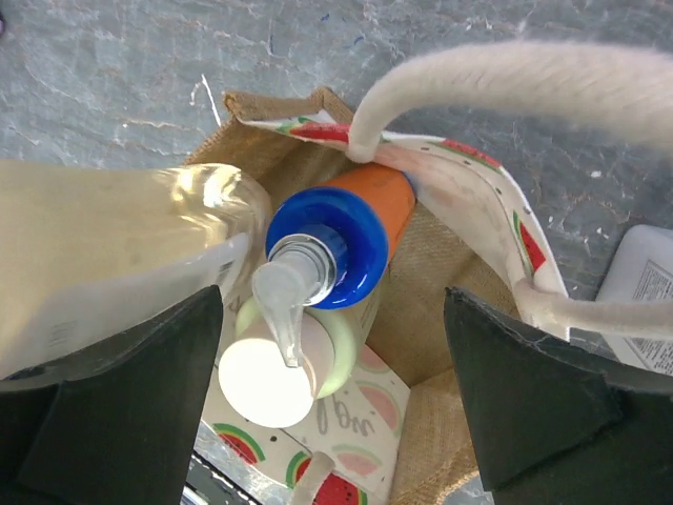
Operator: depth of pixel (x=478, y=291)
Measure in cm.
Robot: About 31 centimetres.
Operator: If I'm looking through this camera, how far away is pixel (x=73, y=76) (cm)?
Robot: About 34 centimetres.
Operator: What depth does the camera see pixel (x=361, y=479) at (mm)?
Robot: About 235 millimetres.
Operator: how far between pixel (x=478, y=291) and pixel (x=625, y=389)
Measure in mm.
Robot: About 256 millimetres.
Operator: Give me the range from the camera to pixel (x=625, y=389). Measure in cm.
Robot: About 6 centimetres.
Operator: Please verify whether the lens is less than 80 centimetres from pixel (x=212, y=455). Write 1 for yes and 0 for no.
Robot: 1
